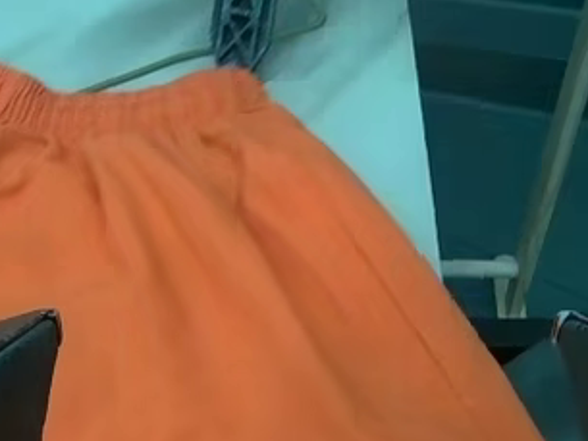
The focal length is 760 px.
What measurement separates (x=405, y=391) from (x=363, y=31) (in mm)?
241

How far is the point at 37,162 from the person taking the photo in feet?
1.111

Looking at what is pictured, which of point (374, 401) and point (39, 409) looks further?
point (374, 401)

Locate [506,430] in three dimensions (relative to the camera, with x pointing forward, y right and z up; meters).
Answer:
(0.227, 0.063, -0.063)

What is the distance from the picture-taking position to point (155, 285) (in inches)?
11.32

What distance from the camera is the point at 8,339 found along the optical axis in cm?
8.4

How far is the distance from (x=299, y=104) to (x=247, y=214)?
10.0 centimetres

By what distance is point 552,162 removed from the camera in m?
0.944

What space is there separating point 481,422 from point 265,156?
0.143 metres

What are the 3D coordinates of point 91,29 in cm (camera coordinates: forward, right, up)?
(44.8, -11.9, 11.1)

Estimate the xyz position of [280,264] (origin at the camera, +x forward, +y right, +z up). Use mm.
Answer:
(287, -6, -17)

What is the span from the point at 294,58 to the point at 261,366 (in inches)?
8.05

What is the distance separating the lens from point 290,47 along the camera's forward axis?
1.376 feet

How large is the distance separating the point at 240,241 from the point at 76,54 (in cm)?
20.0

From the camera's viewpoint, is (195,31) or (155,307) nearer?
(155,307)

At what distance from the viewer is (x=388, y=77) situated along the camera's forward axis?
0.394m

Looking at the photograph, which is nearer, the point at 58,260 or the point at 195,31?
the point at 58,260

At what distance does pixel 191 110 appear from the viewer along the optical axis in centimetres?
34.7

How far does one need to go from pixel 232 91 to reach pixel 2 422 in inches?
11.23

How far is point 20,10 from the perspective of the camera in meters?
0.468

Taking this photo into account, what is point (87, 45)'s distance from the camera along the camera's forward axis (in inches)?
17.21

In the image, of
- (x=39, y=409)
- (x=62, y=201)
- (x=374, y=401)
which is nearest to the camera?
(x=39, y=409)

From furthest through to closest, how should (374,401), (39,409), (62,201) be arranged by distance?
1. (62,201)
2. (374,401)
3. (39,409)
